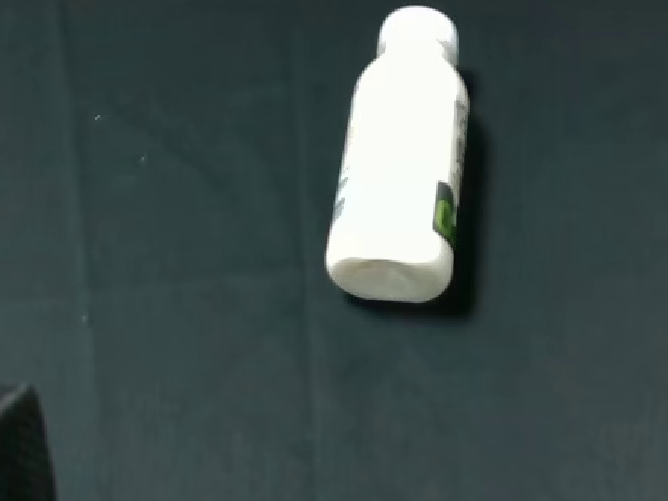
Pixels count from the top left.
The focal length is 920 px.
camera-nearest of the spot at pixel (x=662, y=150) and the spot at pixel (x=43, y=29): spot at pixel (x=662, y=150)
closer: the spot at pixel (x=100, y=77) or the spot at pixel (x=317, y=421): spot at pixel (x=317, y=421)
lens-to-spot at pixel (x=452, y=64) distance (metres): 0.468
camera range to the spot at pixel (x=385, y=491) (metres): 0.391
Distance (the spot at pixel (x=100, y=77), the spot at pixel (x=155, y=401)) (metres): 0.196
the spot at pixel (x=155, y=401) depth value (metres): 0.418
